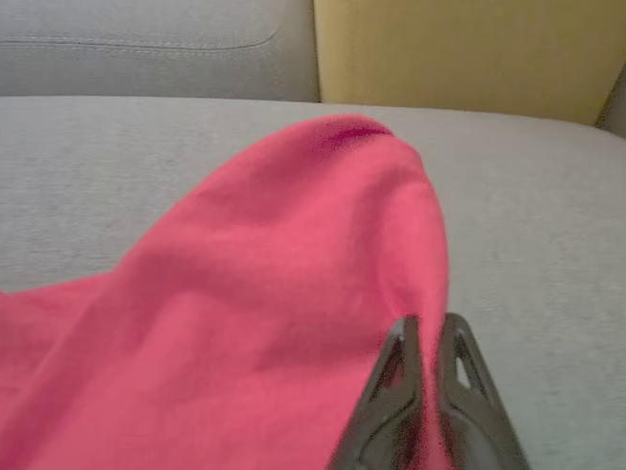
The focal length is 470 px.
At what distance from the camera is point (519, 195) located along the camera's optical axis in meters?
0.312

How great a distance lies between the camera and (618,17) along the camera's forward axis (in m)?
0.397

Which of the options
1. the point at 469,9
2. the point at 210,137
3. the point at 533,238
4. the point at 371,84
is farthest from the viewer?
the point at 371,84

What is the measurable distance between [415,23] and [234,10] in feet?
0.764

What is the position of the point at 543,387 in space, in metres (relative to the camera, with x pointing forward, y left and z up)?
(0.203, -0.107, -0.072)

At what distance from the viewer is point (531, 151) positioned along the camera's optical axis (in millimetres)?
359

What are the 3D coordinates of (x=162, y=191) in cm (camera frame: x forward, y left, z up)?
(29.2, 8.2, 2.4)

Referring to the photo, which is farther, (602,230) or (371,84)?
(371,84)

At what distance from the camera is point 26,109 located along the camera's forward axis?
36.0cm

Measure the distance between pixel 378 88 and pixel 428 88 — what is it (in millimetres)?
49

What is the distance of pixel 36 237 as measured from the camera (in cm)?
26.3

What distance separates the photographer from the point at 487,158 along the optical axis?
0.346 metres

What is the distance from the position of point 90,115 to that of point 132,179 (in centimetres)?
8.8

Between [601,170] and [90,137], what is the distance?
0.365 meters

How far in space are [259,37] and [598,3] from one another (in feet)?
1.133

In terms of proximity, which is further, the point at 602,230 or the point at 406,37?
the point at 406,37

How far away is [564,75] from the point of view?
442mm

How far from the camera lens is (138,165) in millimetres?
310

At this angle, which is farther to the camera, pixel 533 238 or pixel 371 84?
pixel 371 84

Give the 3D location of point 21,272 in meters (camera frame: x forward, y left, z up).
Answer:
(0.247, 0.130, -0.017)

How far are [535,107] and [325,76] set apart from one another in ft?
0.730

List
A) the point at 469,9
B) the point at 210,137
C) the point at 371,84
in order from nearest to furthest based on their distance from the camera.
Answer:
the point at 210,137 < the point at 469,9 < the point at 371,84

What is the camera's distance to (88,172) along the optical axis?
0.304 m
